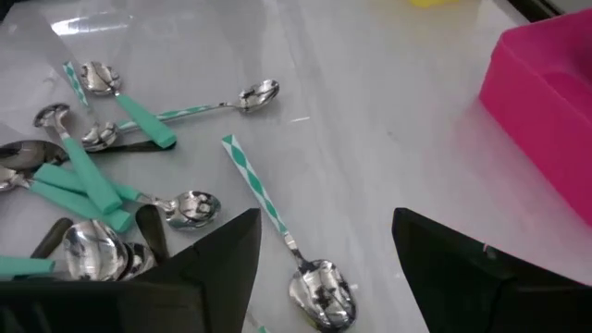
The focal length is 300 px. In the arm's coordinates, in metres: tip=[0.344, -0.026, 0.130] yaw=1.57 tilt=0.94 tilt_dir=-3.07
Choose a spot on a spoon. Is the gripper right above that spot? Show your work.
Spoon: at (321, 296)
Going straight down, the gripper lands at: (329, 287)
Offset right in the picture ≈ -0.006 m
Offset up in the picture ≈ -0.006 m
Picture right, in the arm's axes = (cos(yaw), sin(yaw)) = (cos(1.57), sin(1.57)) = (0.001, 1.000)
Picture up, in the arm's axes = (-sin(yaw), cos(yaw)) = (-1.000, 0.001)
Move = offset right × picture right + offset up × picture up = -0.006 × (0.001, 1.000) + (-0.006) × (-1.000, 0.001) = (0.006, -0.006) m
New position = tip + move = (0.344, -0.026) + (0.006, -0.006) = (0.350, -0.032) m
Distance to move = √(0.006² + (-0.006)²) = 0.008 m
Lined up (within 0.02 m)? 0.008 < 0.02, so yes
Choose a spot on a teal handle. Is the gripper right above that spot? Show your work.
Teal handle: at (102, 193)
Going straight down, the gripper lands at: (329, 287)
Offset right in the picture ≈ -0.193 m
Offset up in the picture ≈ 0.078 m
Picture right, in the arm's axes = (cos(yaw), sin(yaw)) = (cos(1.57), sin(1.57)) = (0.001, 1.000)
Picture up, in the arm's axes = (-sin(yaw), cos(yaw)) = (-1.000, 0.001)
Move = offset right × picture right + offset up × picture up = -0.193 × (0.001, 1.000) + 0.078 × (-1.000, 0.001) = (-0.078, -0.193) m
New position = tip + move = (0.344, -0.026) + (-0.078, -0.193) = (0.266, -0.219) m
Distance to move = √((-0.078)² + (-0.193)²) = 0.208 m
Lined up (within 0.02 m)? 0.208 ≥ 0.02, so no
